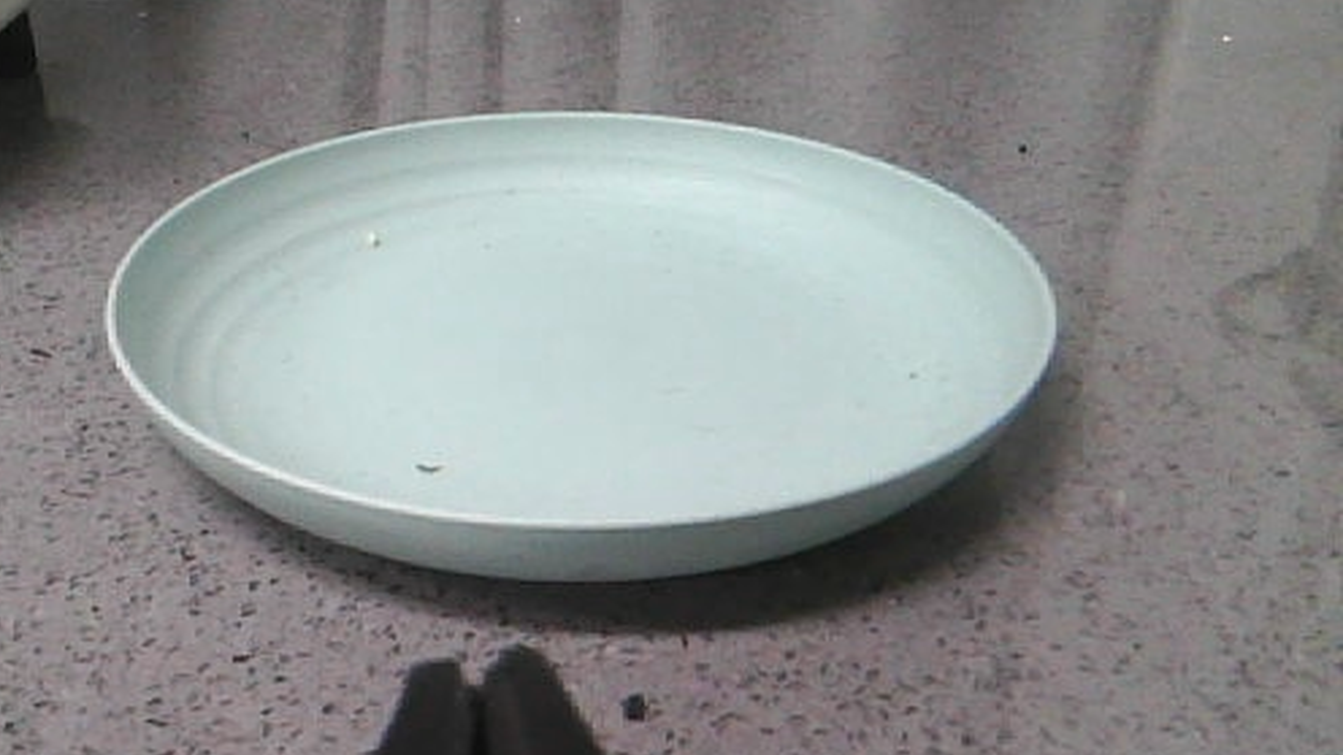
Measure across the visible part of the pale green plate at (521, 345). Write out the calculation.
Physical span ≈ 18.4 cm
Edge pixels: (112, 346), (1051, 346)
Span in pixels = 1051 - 112 = 939 px
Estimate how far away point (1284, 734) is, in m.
0.205
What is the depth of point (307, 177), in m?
0.355
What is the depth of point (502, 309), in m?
0.326
